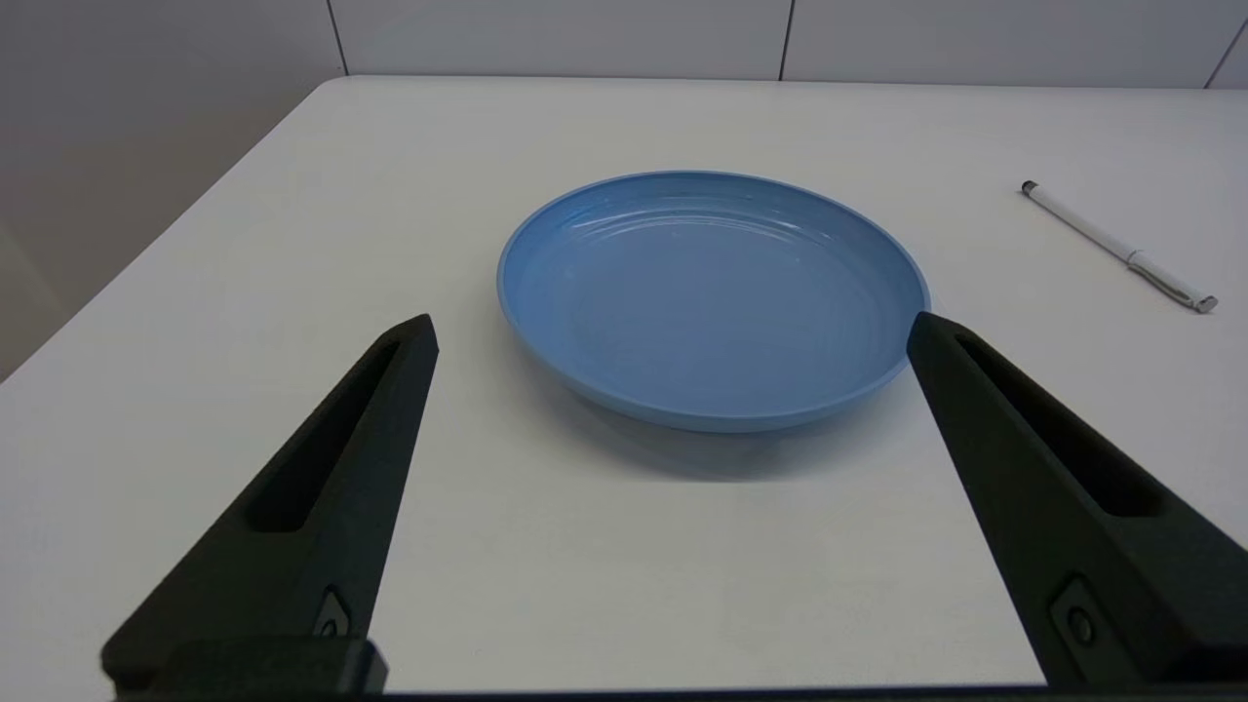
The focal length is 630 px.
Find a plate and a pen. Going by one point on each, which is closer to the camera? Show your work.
Plate: at (711, 292), depth ≈ 32.3 cm
Pen: at (1115, 247), depth ≈ 36.8 cm
Depths: 32.3 < 36.8
Closer to the camera: plate
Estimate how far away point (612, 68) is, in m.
0.582
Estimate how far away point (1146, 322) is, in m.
0.321
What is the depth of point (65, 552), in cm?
21.4
